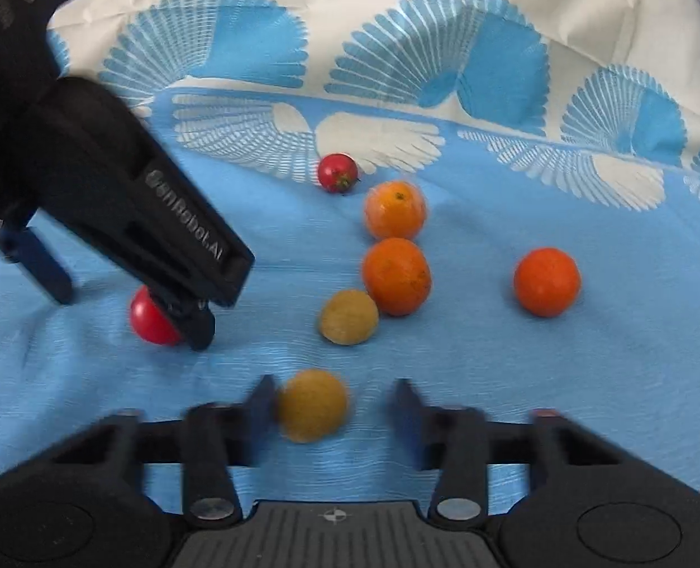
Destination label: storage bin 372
The yellow fruit located at [313, 405] or point [537, 35]: which one is farther away from the camera?
Answer: point [537, 35]
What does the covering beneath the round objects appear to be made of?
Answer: It appears to be made of fabric.
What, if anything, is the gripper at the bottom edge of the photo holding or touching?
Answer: It does not clearly appear to be holding anything, although a blurry yellowish-brown round object lies between its fingers.
quick q: point [341, 367] under 72 mm from the cam? Return a boolean.
Answer: False
Am I right that point [628, 47] is closer to the camera than point [629, 399], or not? Return a boolean.
Answer: False
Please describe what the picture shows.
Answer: Several small round objects resembling fruit, coloured red, orange and yellowish-brown, lie on a blue patterned cloth, with a black gripper at the bottom edge and another black robotic device reaching in from the left.
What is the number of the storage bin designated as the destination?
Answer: Storage bin 372
